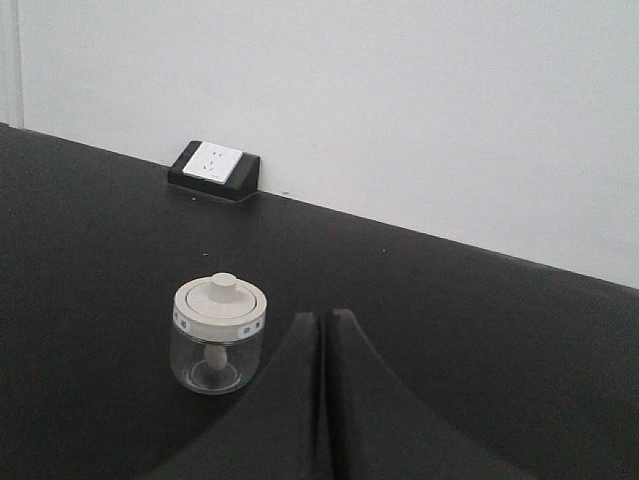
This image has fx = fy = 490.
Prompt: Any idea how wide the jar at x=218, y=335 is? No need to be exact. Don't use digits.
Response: seventy-seven millimetres

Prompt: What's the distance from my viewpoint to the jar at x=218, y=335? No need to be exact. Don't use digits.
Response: four hundred seven millimetres

